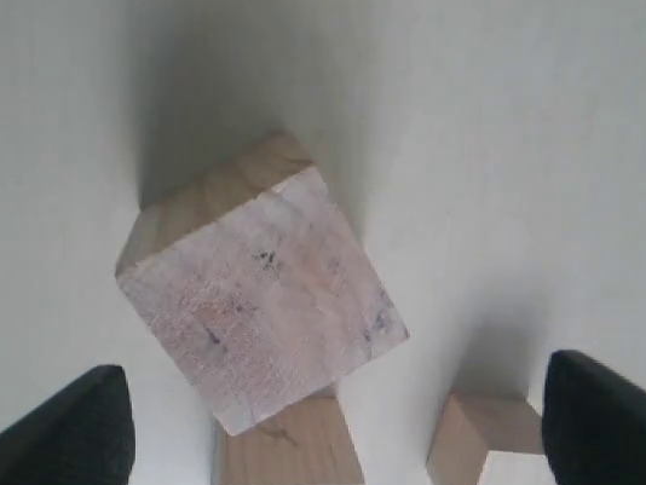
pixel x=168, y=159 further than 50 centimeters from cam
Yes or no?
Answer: no
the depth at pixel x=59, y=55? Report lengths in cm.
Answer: 19.1 centimeters
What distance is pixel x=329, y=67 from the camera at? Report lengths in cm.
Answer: 20.9 centimeters
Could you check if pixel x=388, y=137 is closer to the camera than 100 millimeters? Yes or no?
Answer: no
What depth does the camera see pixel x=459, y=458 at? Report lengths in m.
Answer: 0.242 meters
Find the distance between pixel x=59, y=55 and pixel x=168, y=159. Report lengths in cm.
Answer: 4.6 centimeters
